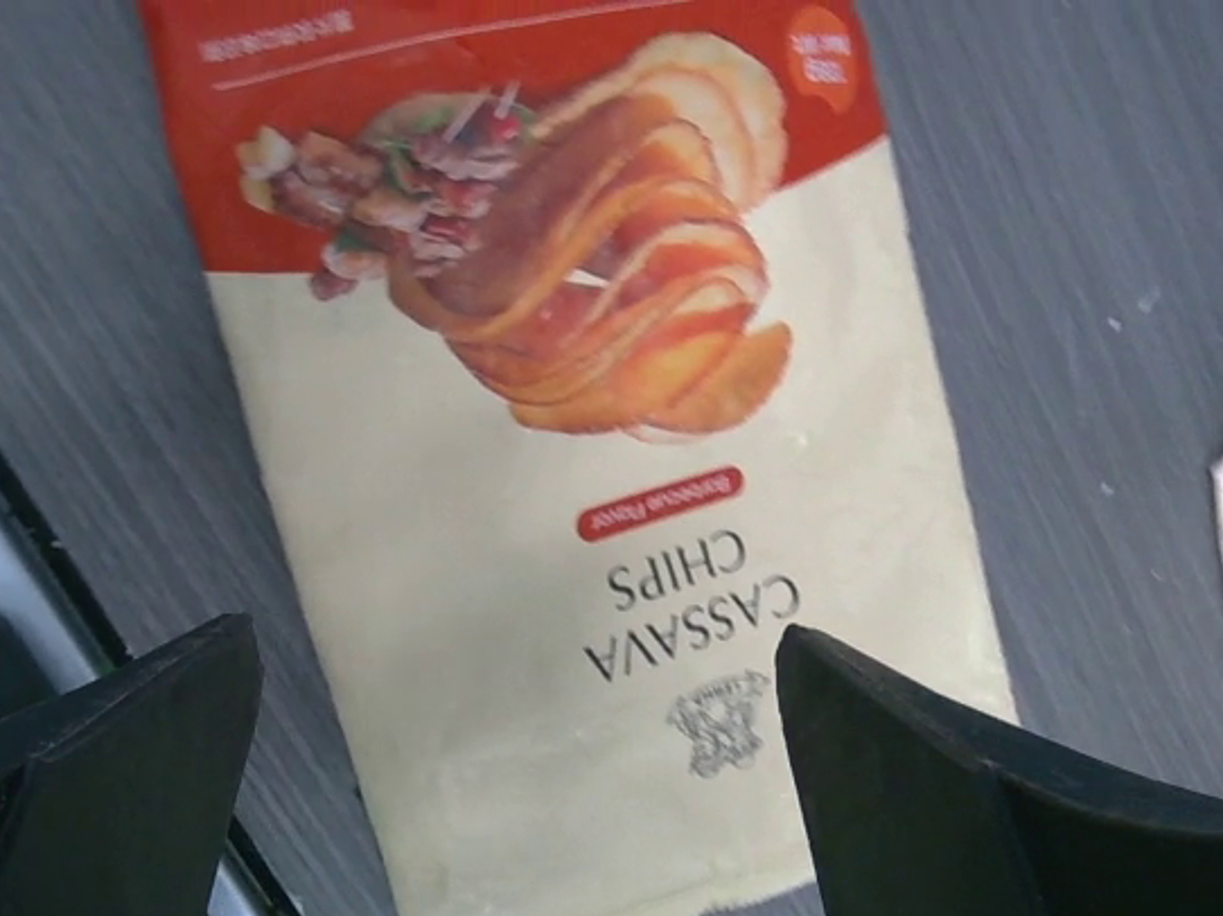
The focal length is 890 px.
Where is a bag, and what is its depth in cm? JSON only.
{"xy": [560, 269], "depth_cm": 21.6}
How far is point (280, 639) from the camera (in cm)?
22.4
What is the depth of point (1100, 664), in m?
0.30
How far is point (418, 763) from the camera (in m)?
0.23
